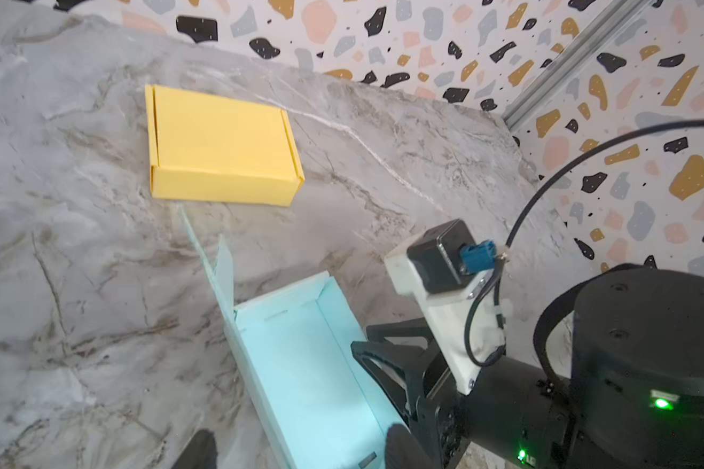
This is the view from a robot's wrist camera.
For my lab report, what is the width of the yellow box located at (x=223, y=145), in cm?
About 15.1 cm

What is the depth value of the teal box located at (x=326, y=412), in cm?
About 31.7 cm

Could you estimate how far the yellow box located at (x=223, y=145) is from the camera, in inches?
About 14.3 in

